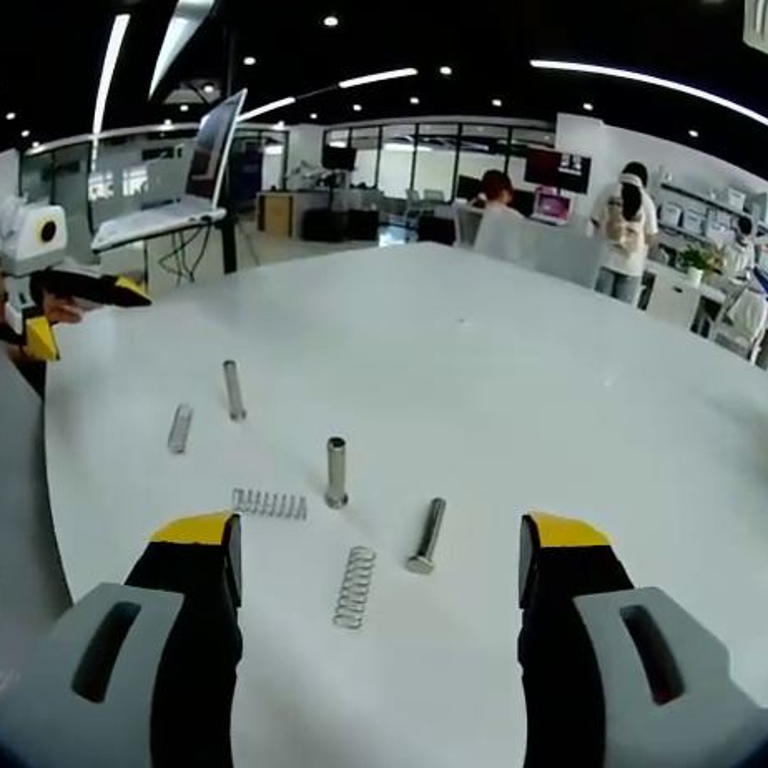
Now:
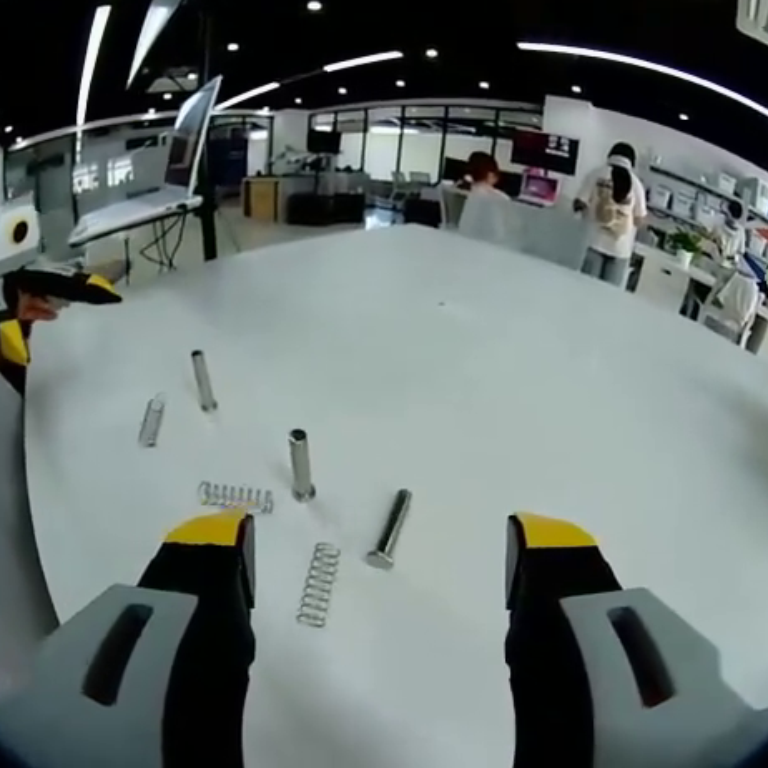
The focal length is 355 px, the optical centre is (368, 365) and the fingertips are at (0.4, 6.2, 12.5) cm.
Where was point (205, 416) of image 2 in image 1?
[234, 424]
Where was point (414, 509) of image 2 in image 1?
[447, 516]
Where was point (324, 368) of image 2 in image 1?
[353, 379]
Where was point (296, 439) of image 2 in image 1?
[335, 447]
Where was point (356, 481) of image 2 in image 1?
[390, 487]
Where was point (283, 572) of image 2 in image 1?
[318, 574]
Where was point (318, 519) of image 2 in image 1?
[352, 525]
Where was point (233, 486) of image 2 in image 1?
[266, 492]
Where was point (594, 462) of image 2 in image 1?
[609, 472]
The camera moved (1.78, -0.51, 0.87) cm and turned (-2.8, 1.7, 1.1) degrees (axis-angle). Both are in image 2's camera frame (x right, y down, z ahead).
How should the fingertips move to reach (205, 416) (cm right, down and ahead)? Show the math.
Match in image 1: (234, 424)
Lens distortion: too large to triangulate
Depth ~ 29.4 cm
Right of the camera ~ -14.7 cm
Down from the camera ~ 4.6 cm
From the fingertips = (right, down, depth) - fingertips = (-14.7, 4.6, 29.4) - (0.4, 6.2, 12.5) = (-15.1, -1.6, 16.9) cm
Would closing now pinch that exact spot? no
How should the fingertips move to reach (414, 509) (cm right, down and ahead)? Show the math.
Match in image 1: (447, 516)
Lens distortion: too large to triangulate
Depth ~ 22.7 cm
Right of the camera ~ 3.1 cm
Down from the camera ~ 9.9 cm
From the fingertips = (right, down, depth) - fingertips = (3.1, 9.9, 22.7) - (0.4, 6.2, 12.5) = (2.7, 3.7, 10.2) cm
Would closing now pinch that exact spot? no
